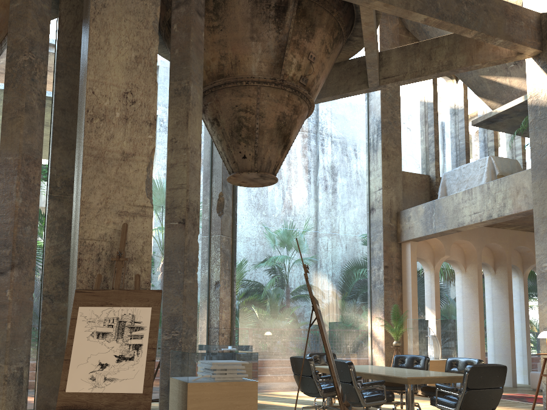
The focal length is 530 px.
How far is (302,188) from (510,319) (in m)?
43.0

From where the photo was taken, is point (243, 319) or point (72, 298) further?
point (243, 319)

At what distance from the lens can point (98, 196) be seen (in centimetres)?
466

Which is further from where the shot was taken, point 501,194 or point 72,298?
point 501,194

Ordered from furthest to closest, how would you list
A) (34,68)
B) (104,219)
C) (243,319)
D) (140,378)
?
1. (243,319)
2. (34,68)
3. (104,219)
4. (140,378)

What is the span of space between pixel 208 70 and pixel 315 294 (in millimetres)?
47001

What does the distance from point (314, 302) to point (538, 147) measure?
5852 millimetres

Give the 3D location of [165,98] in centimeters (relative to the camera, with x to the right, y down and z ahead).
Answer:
(-940, -915, 4786)

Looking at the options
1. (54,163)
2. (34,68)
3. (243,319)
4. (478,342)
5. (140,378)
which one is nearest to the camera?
(140,378)

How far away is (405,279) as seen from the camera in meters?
12.0

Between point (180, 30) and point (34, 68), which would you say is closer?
point (34, 68)

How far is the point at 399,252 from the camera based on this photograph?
1225 centimetres

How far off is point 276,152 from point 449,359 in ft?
13.4

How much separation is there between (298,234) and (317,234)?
4.89 metres

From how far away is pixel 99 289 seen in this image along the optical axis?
420cm

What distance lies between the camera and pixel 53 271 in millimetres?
7825

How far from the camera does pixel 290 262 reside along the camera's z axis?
49029 mm

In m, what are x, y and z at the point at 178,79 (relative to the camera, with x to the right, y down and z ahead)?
(-1.18, -1.55, 6.90)

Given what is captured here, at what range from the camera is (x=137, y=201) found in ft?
15.7

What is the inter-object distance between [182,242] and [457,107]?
33.0 ft

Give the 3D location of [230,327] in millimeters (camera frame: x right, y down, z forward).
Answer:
(-879, 2512, 10737)

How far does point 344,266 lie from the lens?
5425 cm

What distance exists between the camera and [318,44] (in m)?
8.41
